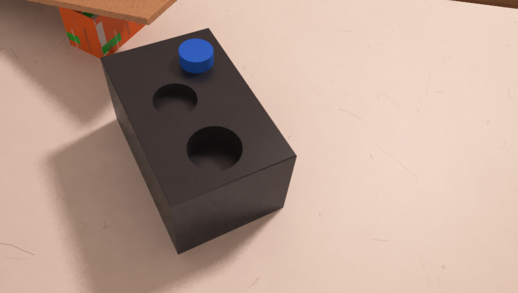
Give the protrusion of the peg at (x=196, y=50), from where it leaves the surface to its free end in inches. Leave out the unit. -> 0.3
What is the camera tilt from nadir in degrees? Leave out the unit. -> 36
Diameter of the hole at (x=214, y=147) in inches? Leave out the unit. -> 1.1
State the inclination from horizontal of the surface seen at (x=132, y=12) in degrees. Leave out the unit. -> 15
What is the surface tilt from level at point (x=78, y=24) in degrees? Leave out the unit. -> 90
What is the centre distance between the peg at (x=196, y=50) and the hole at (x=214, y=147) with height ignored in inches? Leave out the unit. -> 2.6
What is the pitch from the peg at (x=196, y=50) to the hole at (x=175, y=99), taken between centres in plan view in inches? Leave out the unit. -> 1.3
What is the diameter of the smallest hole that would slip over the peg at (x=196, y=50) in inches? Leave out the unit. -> 0.8
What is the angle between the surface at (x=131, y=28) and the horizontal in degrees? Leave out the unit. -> 90
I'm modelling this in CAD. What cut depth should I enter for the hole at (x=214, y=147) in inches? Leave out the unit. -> 0.6
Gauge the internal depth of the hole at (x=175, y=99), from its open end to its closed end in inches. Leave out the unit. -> 0.3
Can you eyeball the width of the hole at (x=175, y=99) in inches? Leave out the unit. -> 1.0
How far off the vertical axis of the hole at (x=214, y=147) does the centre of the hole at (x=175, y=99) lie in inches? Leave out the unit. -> 1.6
